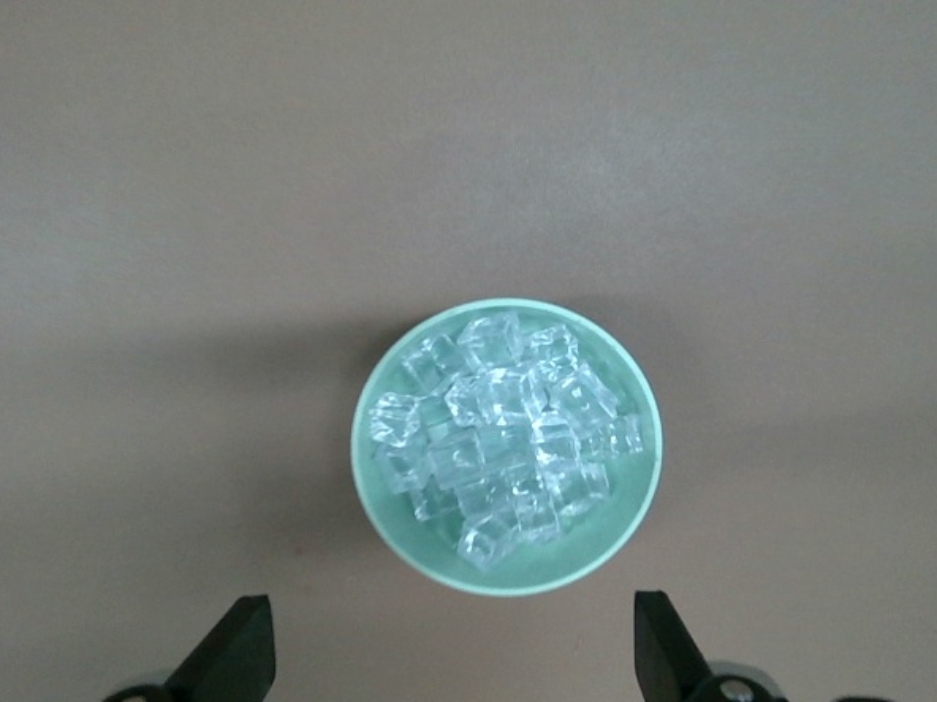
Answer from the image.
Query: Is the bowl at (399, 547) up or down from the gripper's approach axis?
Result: down
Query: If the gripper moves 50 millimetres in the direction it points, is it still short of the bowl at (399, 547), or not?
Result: yes
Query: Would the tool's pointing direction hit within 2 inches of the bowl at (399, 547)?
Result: yes
